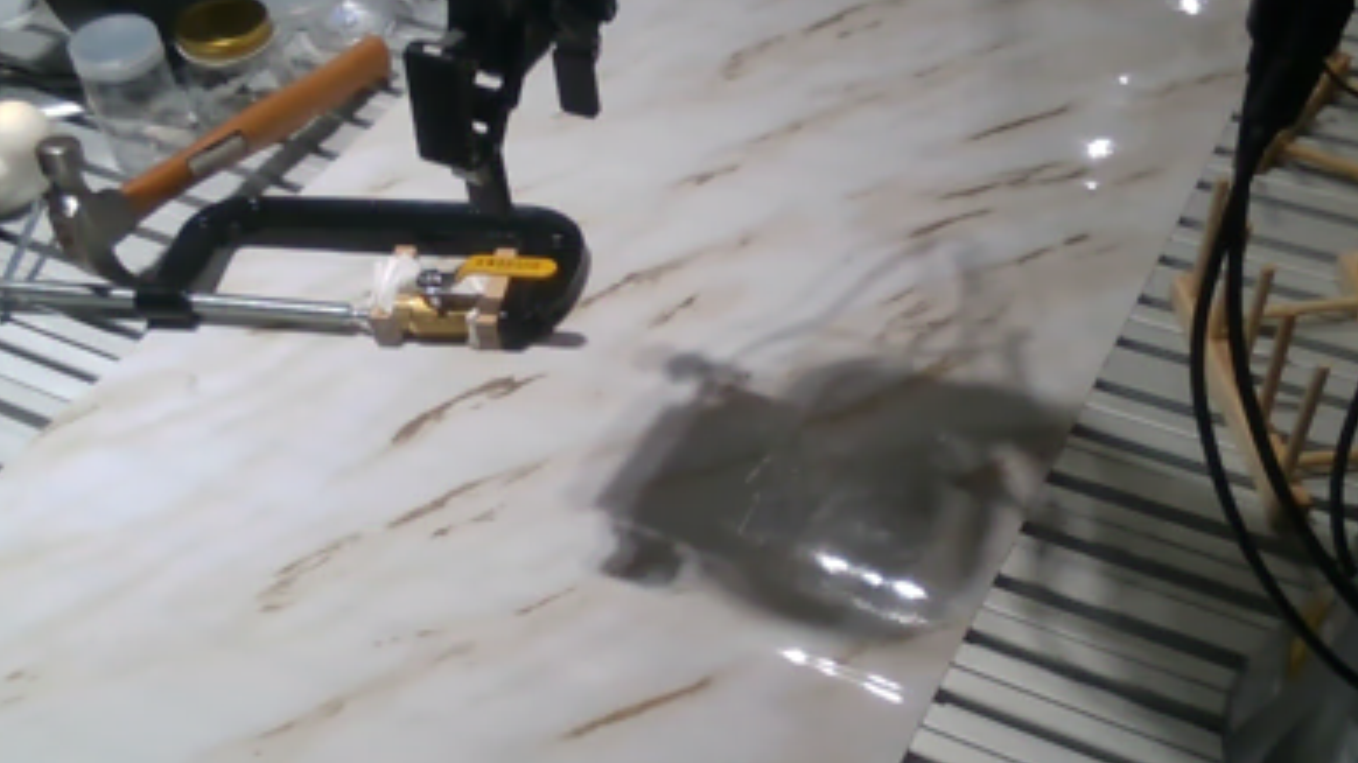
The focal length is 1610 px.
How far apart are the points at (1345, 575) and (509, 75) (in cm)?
44.8
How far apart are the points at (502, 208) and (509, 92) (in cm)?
6.2
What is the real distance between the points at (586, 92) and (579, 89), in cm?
0.4
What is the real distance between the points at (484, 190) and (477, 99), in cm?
4.5
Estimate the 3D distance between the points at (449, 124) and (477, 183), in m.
0.049
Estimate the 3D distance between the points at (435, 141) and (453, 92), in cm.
4.0
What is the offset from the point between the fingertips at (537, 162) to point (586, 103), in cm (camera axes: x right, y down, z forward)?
2.4, -3.5, 1.6
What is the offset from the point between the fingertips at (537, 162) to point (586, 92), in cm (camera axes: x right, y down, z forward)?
2.5, -3.9, 1.0
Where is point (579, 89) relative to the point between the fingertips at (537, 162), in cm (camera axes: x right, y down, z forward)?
2.1, -4.1, 1.1
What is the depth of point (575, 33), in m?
0.803
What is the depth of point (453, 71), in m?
0.726
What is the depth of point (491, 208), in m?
0.802
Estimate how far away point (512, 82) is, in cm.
76.5
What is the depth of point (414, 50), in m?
0.731
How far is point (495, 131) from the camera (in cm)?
77.3
